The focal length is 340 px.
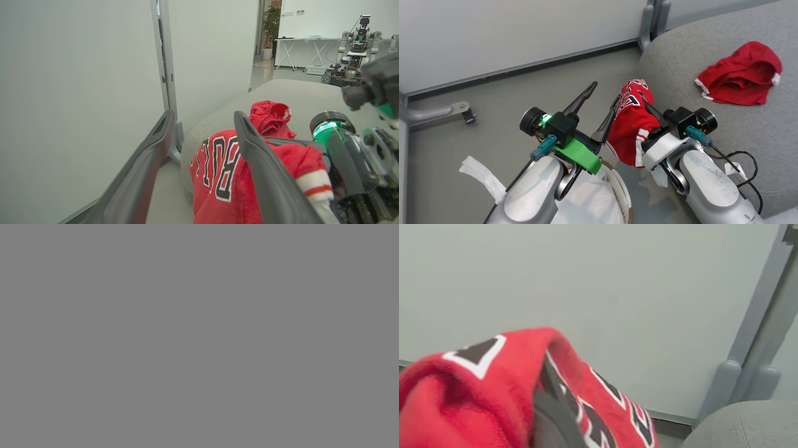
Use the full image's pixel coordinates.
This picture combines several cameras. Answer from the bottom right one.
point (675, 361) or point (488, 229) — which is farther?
point (675, 361)

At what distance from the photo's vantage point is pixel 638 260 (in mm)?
638

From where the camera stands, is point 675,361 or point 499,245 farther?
point 675,361

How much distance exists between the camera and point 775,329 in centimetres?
70.1

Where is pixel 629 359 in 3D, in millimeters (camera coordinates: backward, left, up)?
(-738, -59, -47)

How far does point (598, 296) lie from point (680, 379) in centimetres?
24.1

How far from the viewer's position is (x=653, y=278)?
25.73 inches

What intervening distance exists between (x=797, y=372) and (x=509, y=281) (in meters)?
0.56

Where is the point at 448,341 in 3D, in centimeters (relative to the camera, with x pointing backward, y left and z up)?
(-73.7, 34.1, -1.6)

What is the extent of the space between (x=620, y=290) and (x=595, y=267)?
6.5 centimetres

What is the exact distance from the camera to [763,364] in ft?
2.41

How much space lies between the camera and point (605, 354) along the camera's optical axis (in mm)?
737

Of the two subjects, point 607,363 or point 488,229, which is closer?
point 488,229

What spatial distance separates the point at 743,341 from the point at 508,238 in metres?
0.47

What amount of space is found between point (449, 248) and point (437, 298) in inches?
4.80

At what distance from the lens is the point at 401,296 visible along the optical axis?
685 millimetres

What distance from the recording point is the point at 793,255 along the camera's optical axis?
64.2cm

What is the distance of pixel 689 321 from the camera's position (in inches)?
27.36

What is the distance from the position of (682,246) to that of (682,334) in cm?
16.8

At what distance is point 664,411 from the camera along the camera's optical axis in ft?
2.62

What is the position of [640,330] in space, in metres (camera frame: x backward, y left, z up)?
(-0.707, -0.077, 0.011)
